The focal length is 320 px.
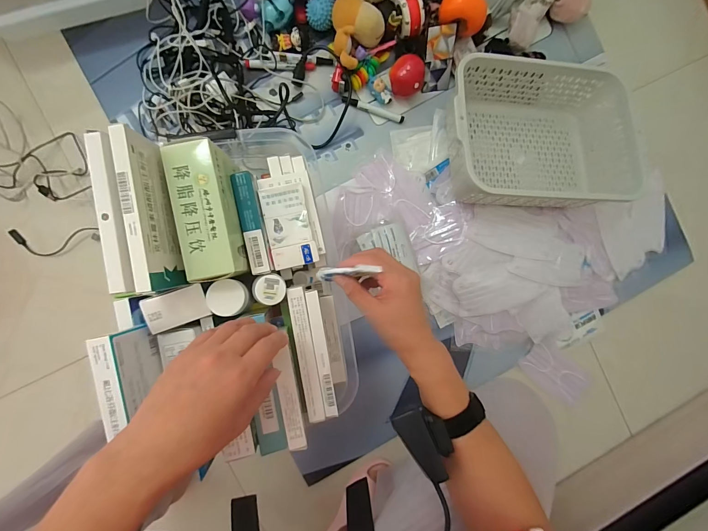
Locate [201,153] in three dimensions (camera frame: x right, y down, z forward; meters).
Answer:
(-0.156, -0.114, 0.327)

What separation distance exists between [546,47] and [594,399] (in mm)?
797

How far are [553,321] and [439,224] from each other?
0.319 metres

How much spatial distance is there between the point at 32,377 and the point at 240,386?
65.0cm

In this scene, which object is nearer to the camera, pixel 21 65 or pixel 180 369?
pixel 180 369

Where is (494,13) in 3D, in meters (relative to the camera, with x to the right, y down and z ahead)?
(0.288, -0.516, 0.674)

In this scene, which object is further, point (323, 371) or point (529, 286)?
point (529, 286)

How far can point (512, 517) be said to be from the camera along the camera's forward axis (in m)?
0.301

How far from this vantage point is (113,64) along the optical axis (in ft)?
2.031

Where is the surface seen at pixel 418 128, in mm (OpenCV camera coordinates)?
(130, -280, 668)

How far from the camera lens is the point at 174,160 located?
12.86 inches

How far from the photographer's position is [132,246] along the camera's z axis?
0.937 feet

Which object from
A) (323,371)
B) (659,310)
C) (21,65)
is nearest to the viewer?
(323,371)

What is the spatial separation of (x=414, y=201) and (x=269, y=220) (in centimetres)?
35.6

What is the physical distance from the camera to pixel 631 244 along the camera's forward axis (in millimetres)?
717

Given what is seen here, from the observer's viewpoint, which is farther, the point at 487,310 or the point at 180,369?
the point at 487,310

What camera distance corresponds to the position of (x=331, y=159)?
65.1 cm

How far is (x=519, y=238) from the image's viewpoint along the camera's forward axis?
64.1cm

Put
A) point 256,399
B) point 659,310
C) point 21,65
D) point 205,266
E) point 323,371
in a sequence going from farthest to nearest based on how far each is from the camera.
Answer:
point 659,310, point 21,65, point 323,371, point 205,266, point 256,399

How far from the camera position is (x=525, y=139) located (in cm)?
67.8

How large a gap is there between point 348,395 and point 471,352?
35.8 centimetres

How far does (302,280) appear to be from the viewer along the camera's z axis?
470 millimetres

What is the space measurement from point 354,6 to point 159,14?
1.240 feet
